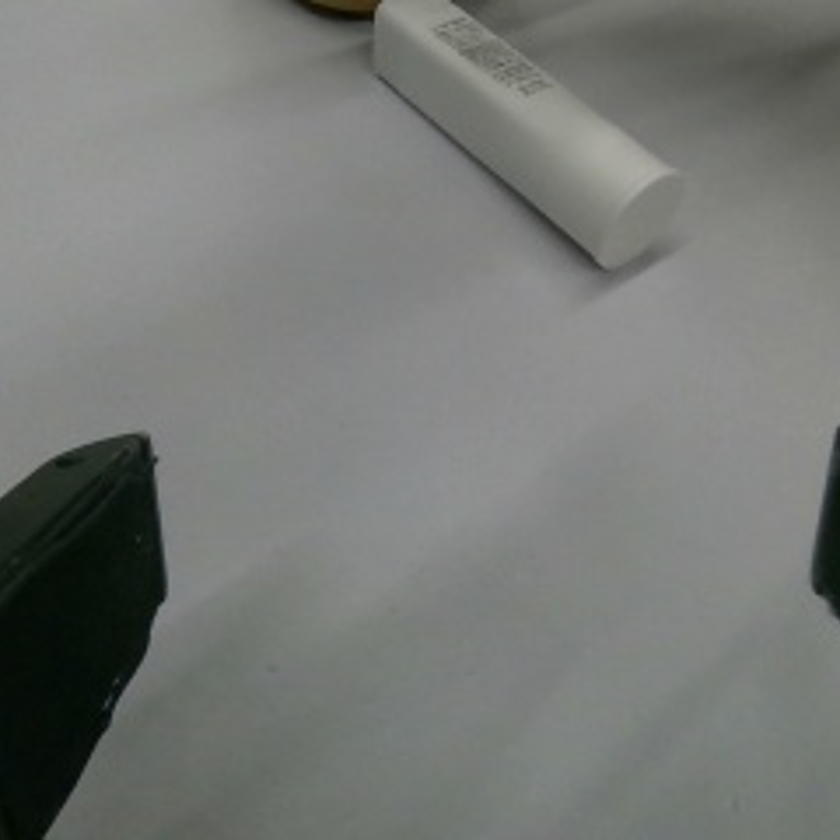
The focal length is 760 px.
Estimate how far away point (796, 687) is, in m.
0.121
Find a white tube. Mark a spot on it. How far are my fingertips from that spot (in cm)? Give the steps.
Where the fingertips would meet: at (479, 463), depth ≈ 11.2 cm
White tube: at (572, 162), depth ≈ 16.0 cm
Forward = object depth - fingertip depth = 16.0 - 11.2 = 4.8 cm
Right of the fingertips ≈ 2.4 cm
Down from the fingertips ≈ -6.1 cm
Distance = √(forward² + right² + down²) = √(4.8² + 2.4² + (-6.1)²) = 8.1 cm
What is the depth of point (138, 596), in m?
0.082
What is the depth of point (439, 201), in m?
0.178
